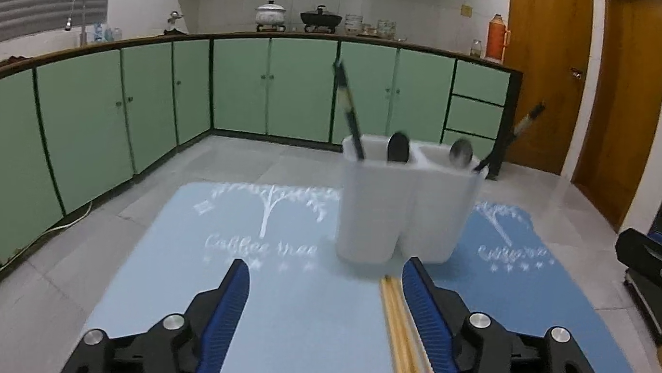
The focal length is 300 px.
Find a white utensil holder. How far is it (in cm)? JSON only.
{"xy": [377, 189], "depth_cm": 27.6}
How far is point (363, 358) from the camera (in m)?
0.214
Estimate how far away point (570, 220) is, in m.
1.436
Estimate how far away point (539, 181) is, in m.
1.965
